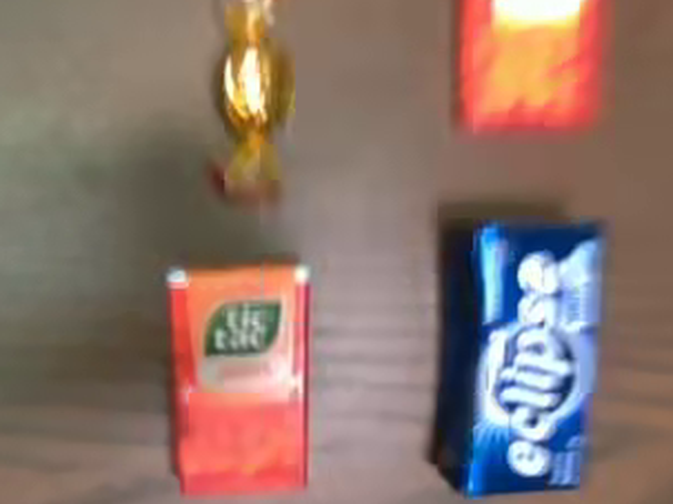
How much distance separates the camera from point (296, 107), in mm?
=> About 198 mm from the camera.
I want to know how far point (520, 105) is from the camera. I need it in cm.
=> Maybe 21.4 cm.
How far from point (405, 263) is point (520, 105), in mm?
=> Approximately 55 mm.
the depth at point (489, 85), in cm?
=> About 21.2 cm from the camera.
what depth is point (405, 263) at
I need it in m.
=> It's roughly 0.210 m from the lens.
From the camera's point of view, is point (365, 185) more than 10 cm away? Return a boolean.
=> True
